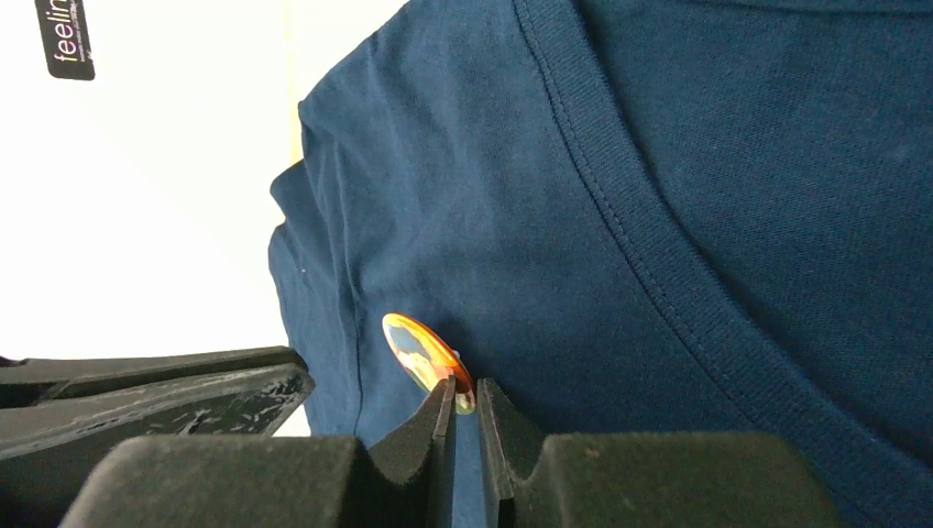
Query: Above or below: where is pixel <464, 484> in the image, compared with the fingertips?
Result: below
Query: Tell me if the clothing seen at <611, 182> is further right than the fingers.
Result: yep
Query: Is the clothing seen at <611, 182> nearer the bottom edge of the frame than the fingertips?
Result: nope
